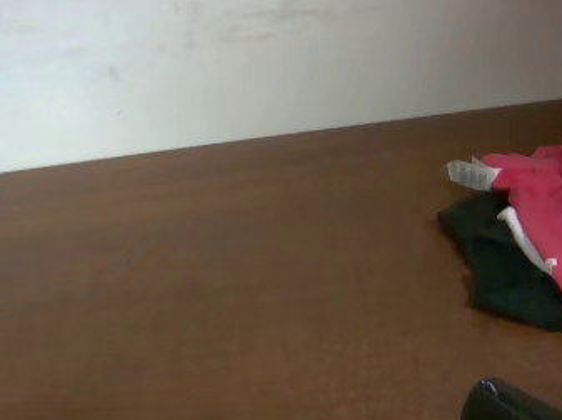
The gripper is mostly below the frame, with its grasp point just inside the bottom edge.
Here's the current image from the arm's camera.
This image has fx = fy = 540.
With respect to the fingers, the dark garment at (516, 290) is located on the right.
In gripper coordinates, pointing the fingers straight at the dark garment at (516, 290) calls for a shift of 0.193 m to the right and 0.119 m down.
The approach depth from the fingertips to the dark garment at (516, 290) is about 0.217 m.
